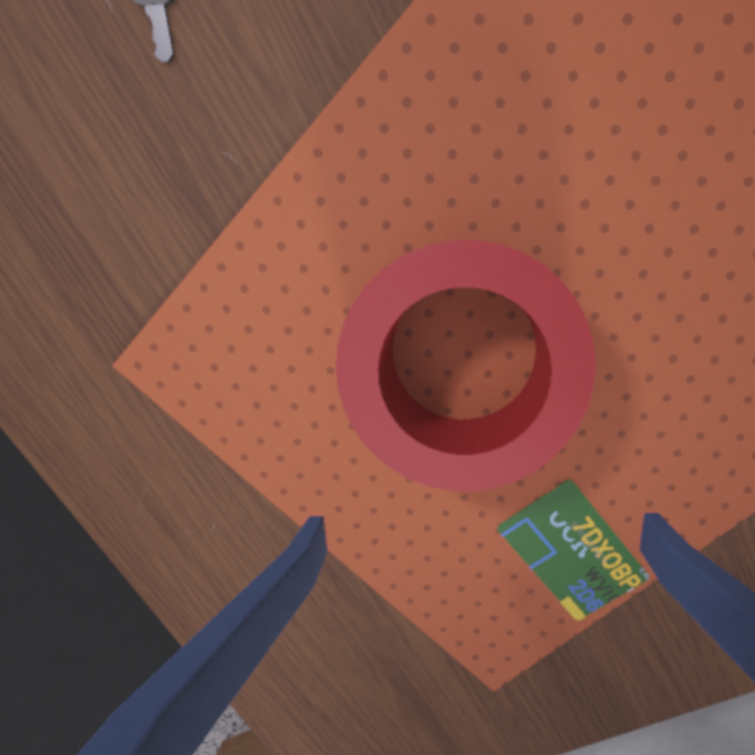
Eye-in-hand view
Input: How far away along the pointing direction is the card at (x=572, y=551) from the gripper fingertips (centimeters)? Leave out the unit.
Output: 11.2
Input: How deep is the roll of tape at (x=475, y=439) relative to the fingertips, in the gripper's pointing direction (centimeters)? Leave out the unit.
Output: 8.5
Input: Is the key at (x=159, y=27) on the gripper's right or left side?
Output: left
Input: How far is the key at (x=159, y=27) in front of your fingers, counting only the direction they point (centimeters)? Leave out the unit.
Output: 12.3
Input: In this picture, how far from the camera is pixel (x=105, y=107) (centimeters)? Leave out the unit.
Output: 22.6
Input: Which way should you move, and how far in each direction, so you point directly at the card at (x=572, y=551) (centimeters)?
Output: 6.4 right, then 8.9 down
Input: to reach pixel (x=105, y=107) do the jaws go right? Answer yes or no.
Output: no
